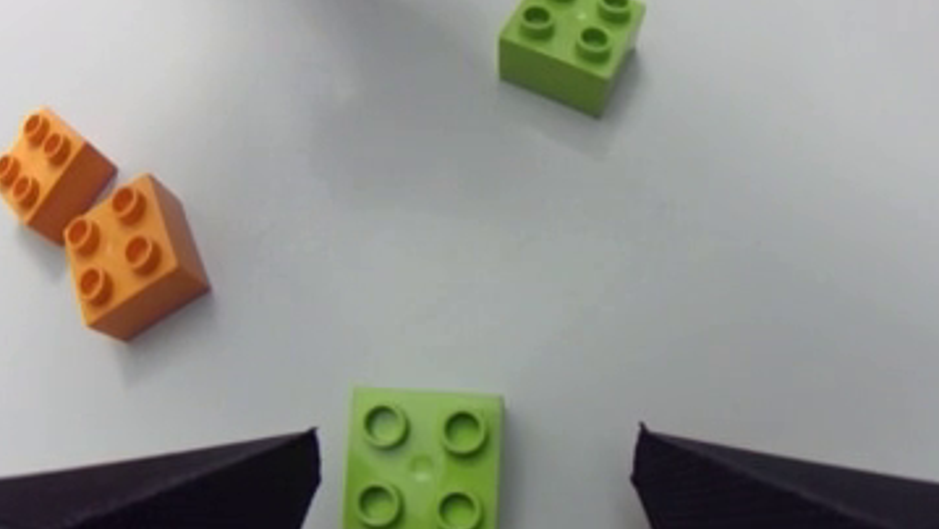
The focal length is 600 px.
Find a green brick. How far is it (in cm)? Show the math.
Location: (427, 438)
Edge pixels: (349, 460), (498, 472)
Apparent span = √((498 − 349)² + (472 − 460)²) = 149 px
Real span ≈ 3.0 cm
Depth = focal length × real span ÷ apparent span = 600 × 3.0 ÷ 149 = 12.1 cm
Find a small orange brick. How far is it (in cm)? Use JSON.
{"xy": [137, 265], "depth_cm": 12.7}
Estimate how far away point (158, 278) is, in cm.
13.1
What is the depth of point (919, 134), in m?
0.154
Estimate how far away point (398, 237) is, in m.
0.150
